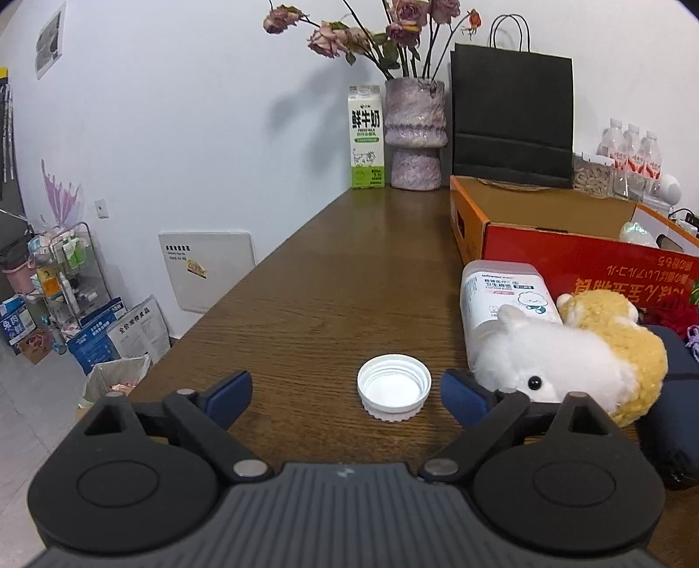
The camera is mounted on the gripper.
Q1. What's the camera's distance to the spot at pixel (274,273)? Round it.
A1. 14 inches.

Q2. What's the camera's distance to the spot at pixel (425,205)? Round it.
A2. 22 inches.

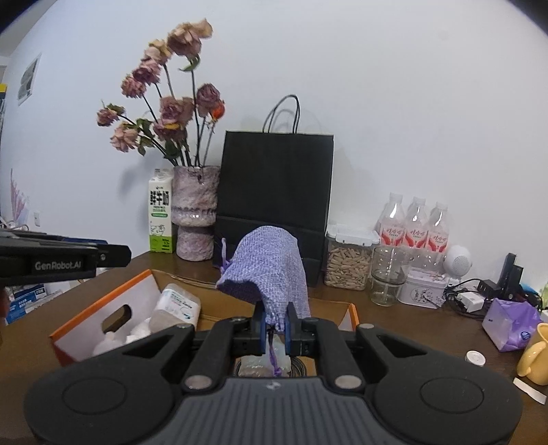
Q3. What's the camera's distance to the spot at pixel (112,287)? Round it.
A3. 18 inches.

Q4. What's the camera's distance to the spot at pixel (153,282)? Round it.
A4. 16 inches.

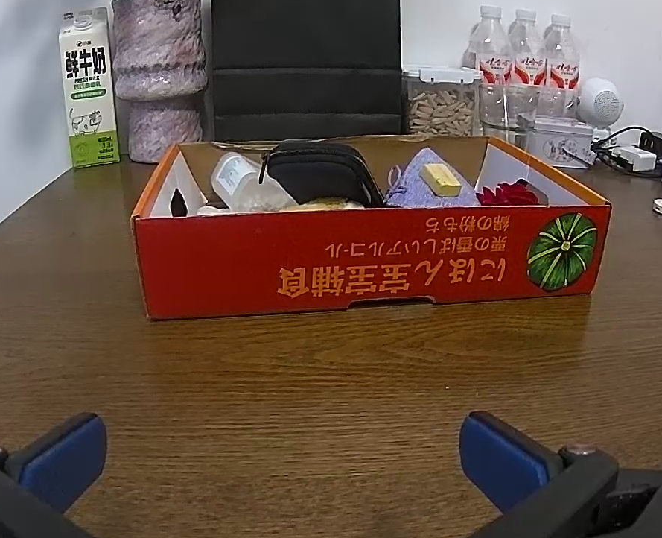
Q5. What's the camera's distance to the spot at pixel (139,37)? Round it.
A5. 27 inches.

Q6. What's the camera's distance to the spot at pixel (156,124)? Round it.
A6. 30 inches.

